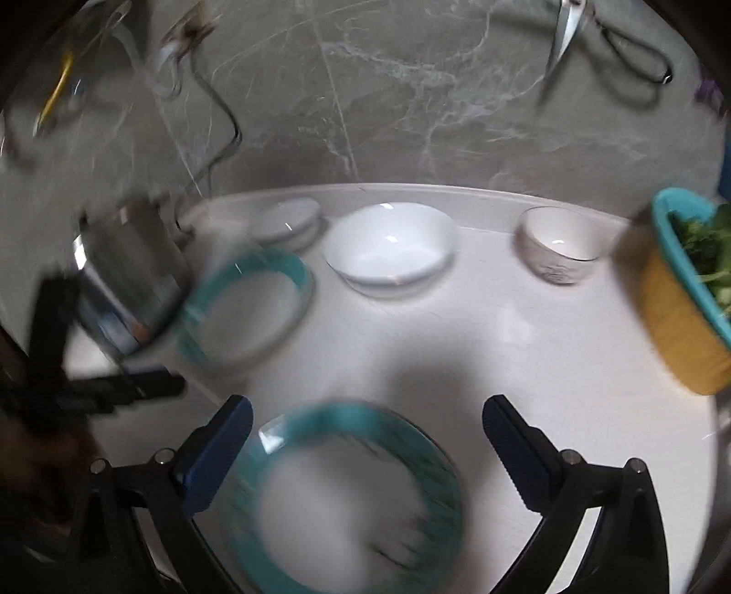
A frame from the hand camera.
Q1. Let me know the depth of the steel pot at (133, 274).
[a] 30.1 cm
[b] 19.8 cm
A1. a

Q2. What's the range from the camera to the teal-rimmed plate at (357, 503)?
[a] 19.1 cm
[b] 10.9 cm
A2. a

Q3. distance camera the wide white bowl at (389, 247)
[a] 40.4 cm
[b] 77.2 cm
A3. a

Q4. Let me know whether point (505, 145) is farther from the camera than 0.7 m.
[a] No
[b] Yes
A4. a

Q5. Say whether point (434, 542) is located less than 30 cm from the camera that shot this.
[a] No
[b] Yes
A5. b

